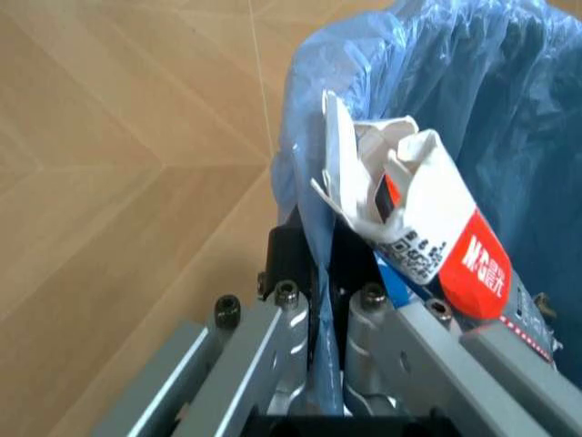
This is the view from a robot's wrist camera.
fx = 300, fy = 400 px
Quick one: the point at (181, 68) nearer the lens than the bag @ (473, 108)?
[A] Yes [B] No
B
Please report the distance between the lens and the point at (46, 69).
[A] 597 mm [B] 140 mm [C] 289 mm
A
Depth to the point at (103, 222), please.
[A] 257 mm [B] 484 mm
B
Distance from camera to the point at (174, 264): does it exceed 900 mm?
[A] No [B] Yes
A
